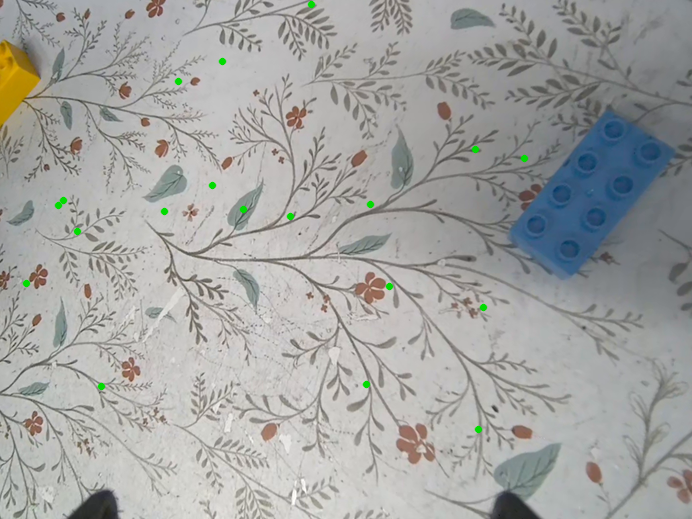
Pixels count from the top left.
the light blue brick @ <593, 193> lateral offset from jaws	0.12 m right
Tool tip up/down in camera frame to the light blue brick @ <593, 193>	Up
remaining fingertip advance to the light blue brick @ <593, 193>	0.13 m
